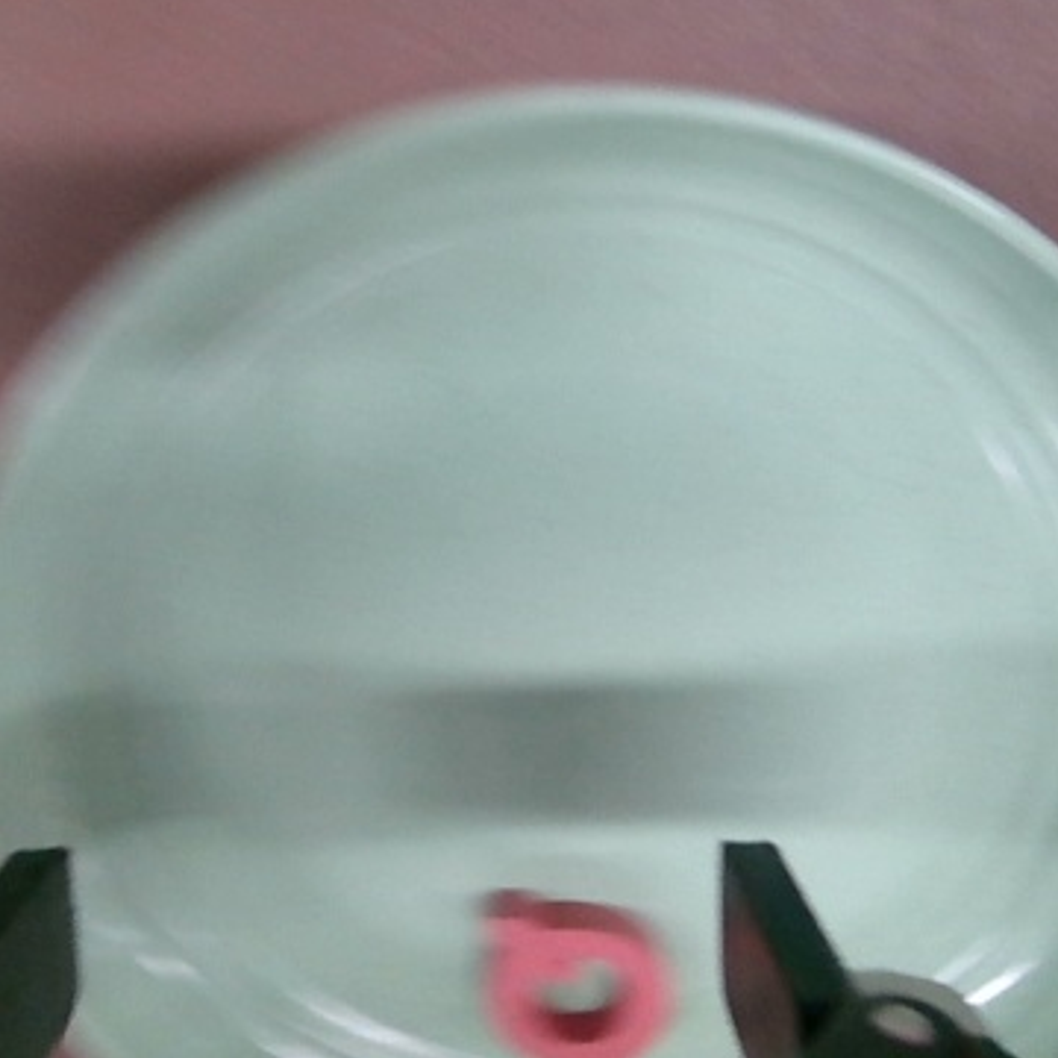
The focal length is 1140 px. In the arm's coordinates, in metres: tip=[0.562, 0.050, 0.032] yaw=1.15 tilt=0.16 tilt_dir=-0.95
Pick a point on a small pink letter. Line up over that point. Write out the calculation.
Small pink letter: at (574, 988)
Where the gripper would land: (422, 752)
Gap right in the picture ~ 0.027 m
Gap up in the picture ~ -0.045 m
Picture right, in the arm's axes = (cos(yaw), sin(yaw)) = (cos(1.15), sin(1.15)) = (0.408, 0.913)
Picture up, in the arm's axes = (-sin(yaw), cos(yaw)) = (-0.913, 0.408)
Move = gap right * picture right + gap up * picture up = 0.027 * (0.408, 0.913) + (-0.045) * (-0.913, 0.408) = (0.052, 0.006) m
New position = tip + move = (0.562, 0.050) + (0.052, 0.006) = (0.614, 0.056) m
Distance to move = sqrt(0.052**2 + 0.006**2) = 0.052 m
Lined up to begin with (within 0.02 m)? 0.052 >= 0.02, so no
